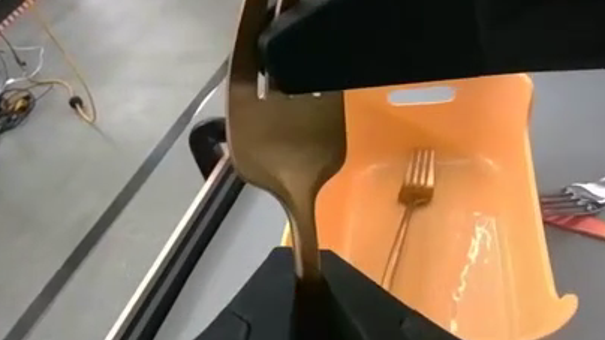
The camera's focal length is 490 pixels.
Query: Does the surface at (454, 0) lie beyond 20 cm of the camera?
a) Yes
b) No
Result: b) No
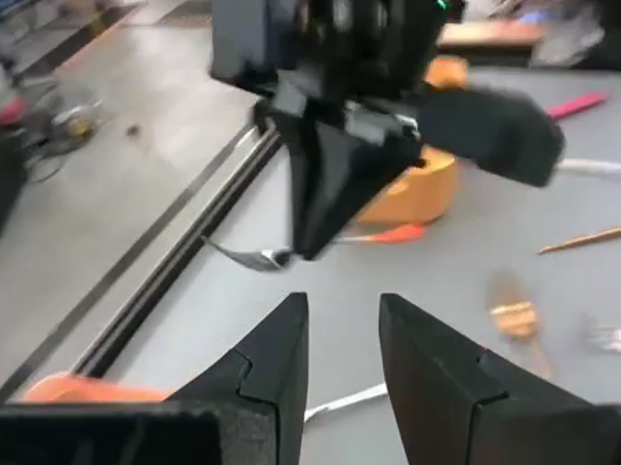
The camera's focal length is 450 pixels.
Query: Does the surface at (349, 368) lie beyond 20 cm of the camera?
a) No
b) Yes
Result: b) Yes
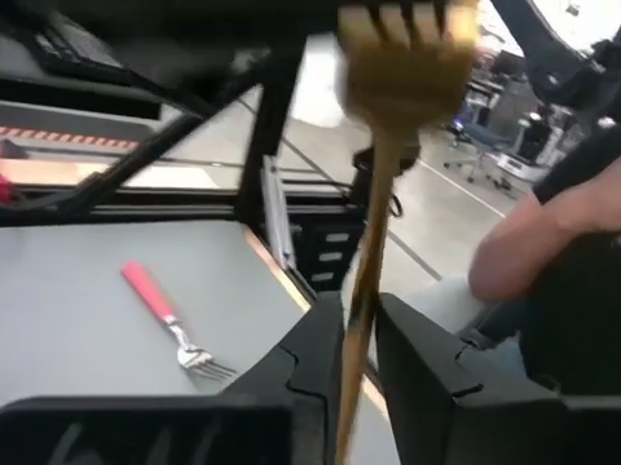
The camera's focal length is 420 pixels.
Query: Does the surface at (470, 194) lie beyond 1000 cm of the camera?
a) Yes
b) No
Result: b) No
